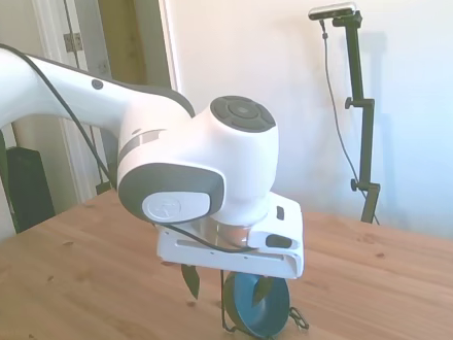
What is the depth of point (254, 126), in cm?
39.6
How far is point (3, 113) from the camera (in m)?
0.376
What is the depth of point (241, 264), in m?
0.534
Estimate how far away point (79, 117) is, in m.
0.475
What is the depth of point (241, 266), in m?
0.536
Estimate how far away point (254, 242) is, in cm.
47.5
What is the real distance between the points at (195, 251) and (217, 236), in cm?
7.5
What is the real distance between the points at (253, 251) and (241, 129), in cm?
20.7
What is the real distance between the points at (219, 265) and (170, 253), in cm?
6.8
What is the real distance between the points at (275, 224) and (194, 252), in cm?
12.5
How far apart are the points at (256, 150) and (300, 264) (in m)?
0.196
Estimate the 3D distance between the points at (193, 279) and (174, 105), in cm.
26.6
